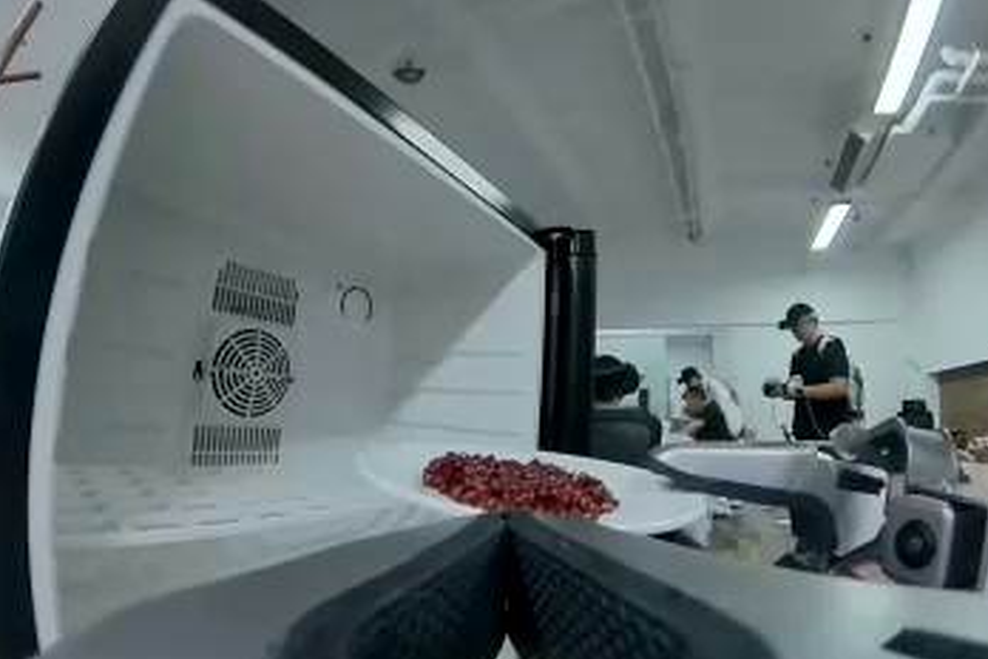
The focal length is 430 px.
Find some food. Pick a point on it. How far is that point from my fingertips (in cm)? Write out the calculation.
Where the fingertips would meet: at (521, 506), depth ≈ 11.0 cm
Food: at (520, 487), depth ≈ 16.5 cm
Forward = object depth - fingertip depth = 16.5 - 11.0 = 5.5 cm
Right of the fingertips ≈ 0.4 cm
Down from the fingertips ≈ 1.8 cm
Total distance = √(forward² + right² + down²) = √(5.5² + 0.4² + 1.8²) = 5.8 cm
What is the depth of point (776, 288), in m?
4.74
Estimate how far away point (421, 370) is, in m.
0.47
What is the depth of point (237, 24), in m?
0.16
